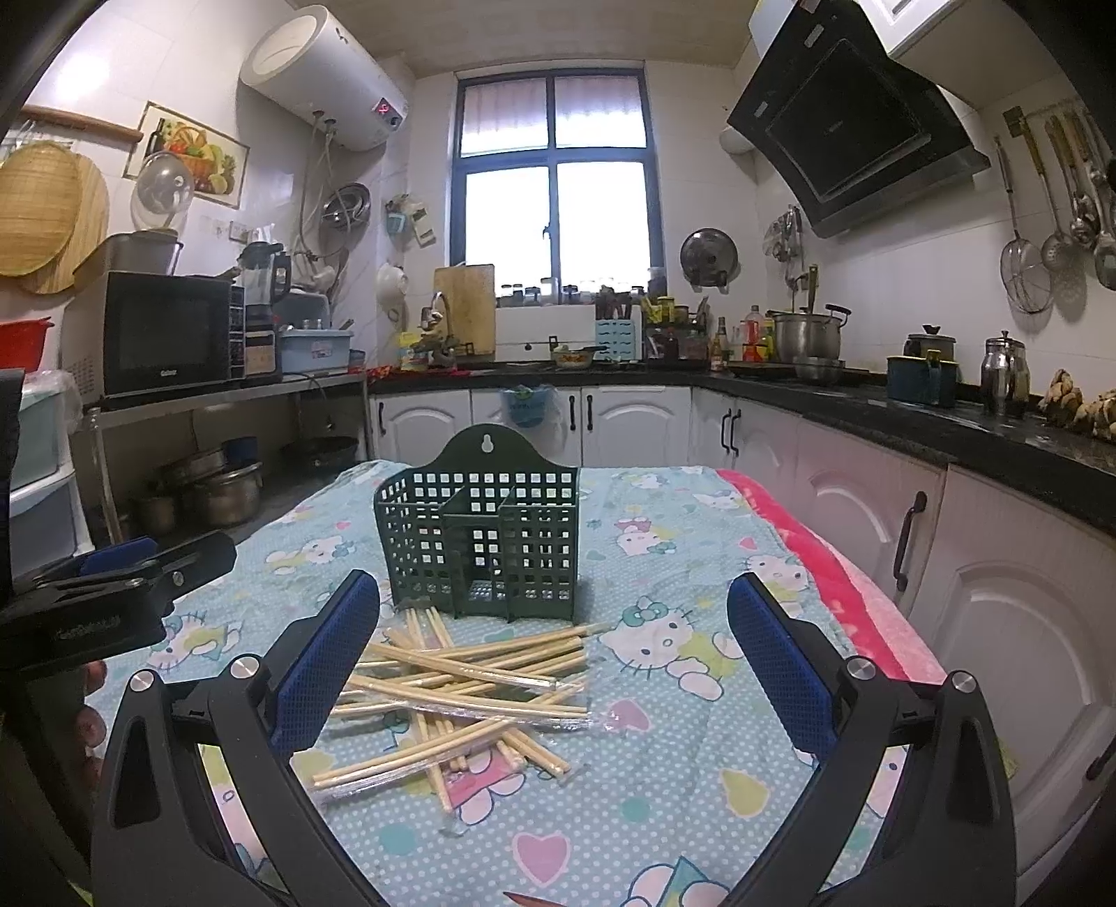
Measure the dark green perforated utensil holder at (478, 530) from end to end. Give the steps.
True size ≈ 17.4 cm
Endpoints: (472, 615), (479, 425)
Size in pixels = √((479 - 472)² + (615 - 425)²) = 190 px
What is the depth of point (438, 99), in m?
1.773
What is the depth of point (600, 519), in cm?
58.1
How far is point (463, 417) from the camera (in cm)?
157.2
